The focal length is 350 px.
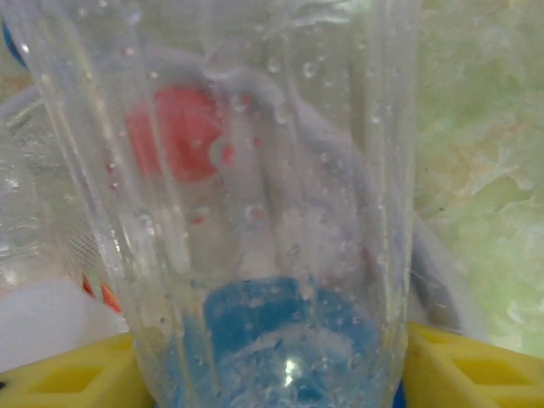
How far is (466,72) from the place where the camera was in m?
0.33

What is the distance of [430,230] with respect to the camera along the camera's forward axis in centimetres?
34.1

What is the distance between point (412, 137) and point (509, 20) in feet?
0.43

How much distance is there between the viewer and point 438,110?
1.111ft

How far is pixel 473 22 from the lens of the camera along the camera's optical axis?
0.33 meters

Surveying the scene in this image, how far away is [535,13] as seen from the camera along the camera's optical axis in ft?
1.01

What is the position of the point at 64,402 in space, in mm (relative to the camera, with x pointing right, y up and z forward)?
(-36, -35, 60)

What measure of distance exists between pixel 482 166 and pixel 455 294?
12.5cm

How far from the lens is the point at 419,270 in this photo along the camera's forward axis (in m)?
0.35

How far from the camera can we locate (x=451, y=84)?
33.5 cm

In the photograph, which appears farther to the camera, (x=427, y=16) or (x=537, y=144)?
(x=427, y=16)

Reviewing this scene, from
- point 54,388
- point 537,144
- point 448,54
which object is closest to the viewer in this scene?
point 54,388

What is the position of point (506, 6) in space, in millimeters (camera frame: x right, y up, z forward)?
(216, 182, 317)

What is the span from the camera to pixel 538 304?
0.31m

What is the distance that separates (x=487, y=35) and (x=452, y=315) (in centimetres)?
26.8

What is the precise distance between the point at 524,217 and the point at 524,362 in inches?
11.94

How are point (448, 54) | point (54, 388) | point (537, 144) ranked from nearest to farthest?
point (54, 388)
point (537, 144)
point (448, 54)

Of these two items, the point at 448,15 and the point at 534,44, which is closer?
the point at 534,44

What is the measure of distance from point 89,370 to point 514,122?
37.2 cm

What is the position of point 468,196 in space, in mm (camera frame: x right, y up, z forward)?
(188, 7, 328)

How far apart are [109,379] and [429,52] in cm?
38.2

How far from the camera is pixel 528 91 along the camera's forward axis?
31.0 centimetres

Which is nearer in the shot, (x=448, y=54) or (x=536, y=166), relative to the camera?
(x=536, y=166)
